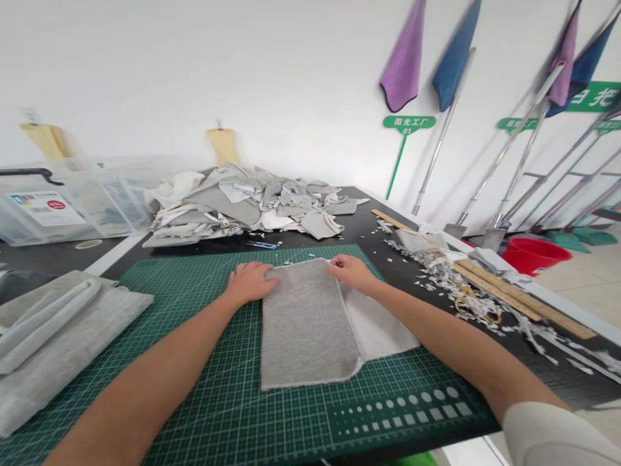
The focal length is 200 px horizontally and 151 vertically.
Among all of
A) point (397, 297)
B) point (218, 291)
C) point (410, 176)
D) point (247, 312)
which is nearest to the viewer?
point (397, 297)

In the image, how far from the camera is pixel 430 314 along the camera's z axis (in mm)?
297

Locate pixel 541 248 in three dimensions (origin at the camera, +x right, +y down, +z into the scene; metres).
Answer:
(1.824, 0.166, 1.578)

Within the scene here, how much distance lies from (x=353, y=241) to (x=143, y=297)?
0.55 metres

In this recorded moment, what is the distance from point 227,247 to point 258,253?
0.504 ft

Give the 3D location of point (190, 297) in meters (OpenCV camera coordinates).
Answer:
(-0.254, 0.181, 0.420)

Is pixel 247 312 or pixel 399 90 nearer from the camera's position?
pixel 247 312

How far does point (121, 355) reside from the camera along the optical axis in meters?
0.31

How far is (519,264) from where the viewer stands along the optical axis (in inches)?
65.99

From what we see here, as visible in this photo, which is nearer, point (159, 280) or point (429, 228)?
point (159, 280)

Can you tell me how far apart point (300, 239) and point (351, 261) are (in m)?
0.28

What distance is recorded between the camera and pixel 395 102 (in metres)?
0.99

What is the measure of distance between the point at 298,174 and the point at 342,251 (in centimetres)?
81.3

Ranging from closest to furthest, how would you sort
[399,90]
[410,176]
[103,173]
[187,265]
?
[187,265] → [103,173] → [399,90] → [410,176]

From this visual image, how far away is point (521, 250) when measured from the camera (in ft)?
5.04

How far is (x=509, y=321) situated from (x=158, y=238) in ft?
2.95

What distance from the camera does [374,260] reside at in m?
0.55

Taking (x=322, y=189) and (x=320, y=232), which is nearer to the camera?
(x=320, y=232)

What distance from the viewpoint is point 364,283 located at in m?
0.37

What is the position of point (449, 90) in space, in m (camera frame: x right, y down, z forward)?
(0.676, -0.918, 0.957)

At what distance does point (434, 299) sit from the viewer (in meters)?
0.42

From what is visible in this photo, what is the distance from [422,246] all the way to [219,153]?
3.553 ft

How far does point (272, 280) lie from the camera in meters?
0.42
